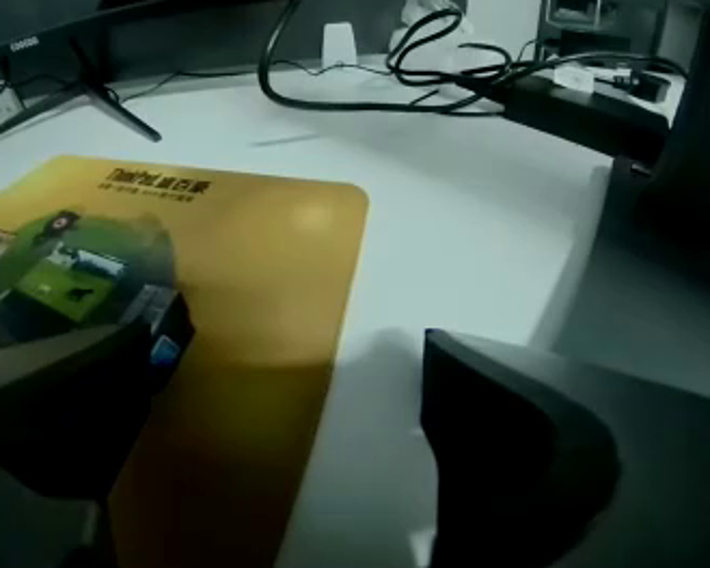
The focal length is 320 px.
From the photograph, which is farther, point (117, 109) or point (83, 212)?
point (117, 109)

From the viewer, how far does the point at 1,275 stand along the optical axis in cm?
11.8

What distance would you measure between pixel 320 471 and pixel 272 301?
0.062 metres

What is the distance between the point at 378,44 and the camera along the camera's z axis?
0.304 metres

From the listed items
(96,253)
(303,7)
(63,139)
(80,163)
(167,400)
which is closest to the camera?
(167,400)

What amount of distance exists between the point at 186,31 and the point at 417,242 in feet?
1.165

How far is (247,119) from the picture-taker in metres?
0.239

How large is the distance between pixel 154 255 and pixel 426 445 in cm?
13.5

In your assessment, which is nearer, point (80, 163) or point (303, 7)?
point (80, 163)

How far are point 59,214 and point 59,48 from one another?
30.9 centimetres

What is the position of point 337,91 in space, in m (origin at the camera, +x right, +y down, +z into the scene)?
(-0.011, -0.183, 0.277)

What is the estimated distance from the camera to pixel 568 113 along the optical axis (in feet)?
0.672

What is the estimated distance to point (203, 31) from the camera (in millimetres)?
263

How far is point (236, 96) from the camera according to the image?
27.8cm

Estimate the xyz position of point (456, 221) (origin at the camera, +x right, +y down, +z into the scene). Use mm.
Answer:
(51, -29, 162)

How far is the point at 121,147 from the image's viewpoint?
208 millimetres

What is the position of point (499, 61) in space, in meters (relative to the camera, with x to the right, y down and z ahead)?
(0.153, -0.202, 0.263)

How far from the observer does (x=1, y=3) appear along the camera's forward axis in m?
0.112

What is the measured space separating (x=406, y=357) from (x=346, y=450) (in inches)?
1.43

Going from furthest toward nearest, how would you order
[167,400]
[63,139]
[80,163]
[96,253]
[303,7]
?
[303,7] → [63,139] → [80,163] → [96,253] → [167,400]

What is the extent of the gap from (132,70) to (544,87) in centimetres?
45.7

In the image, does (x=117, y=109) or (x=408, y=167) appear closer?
(x=408, y=167)

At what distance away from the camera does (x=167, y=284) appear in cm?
13.0
